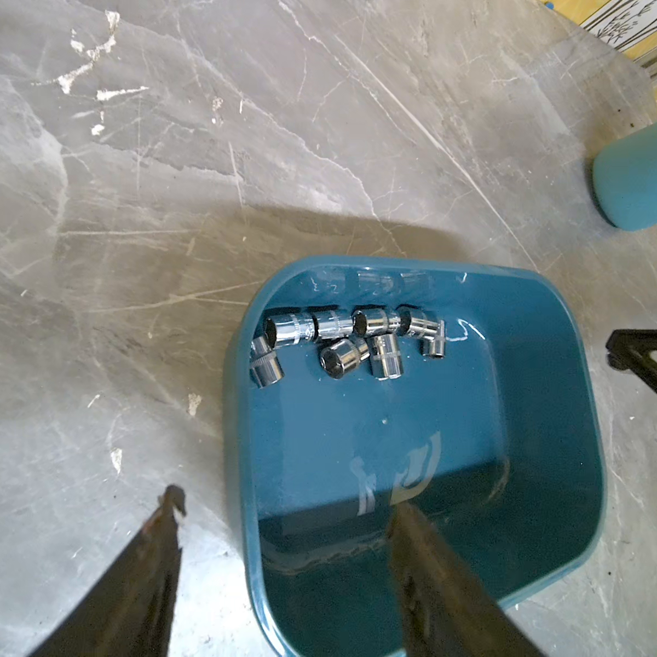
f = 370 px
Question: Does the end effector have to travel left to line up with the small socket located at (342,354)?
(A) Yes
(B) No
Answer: B

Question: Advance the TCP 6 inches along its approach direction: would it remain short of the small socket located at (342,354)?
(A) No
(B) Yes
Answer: A

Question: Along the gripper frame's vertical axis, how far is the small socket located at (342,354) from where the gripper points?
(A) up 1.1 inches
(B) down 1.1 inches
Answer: B

